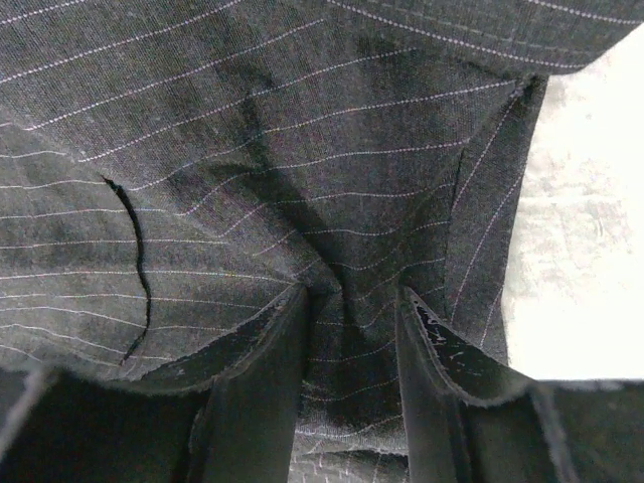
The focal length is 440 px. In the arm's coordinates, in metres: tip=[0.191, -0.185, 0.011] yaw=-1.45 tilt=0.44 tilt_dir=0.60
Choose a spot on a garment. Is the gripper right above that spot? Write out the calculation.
Garment: pixel (213, 151)
Spot straight below the gripper: (353, 295)
Gap right in the picture ≈ -0.040 m
Gap up in the picture ≈ 0.049 m
Picture right, in the arm's axes = (cos(yaw), sin(yaw)) = (cos(-1.45), sin(-1.45)) = (0.121, -0.993)
Picture up, in the arm's axes = (-sin(yaw), cos(yaw)) = (0.993, 0.121)
Move = gap right * picture right + gap up * picture up = -0.040 * (0.121, -0.993) + 0.049 * (0.993, 0.121) = (0.044, 0.046) m
Target = tip + move = (0.191, -0.185) + (0.044, 0.046) = (0.235, -0.139) m
Length of the move = sqrt(0.044^2 + 0.046^2) = 0.064 m
Lined up (within 0.02 m)? 0.064 >= 0.02, so no
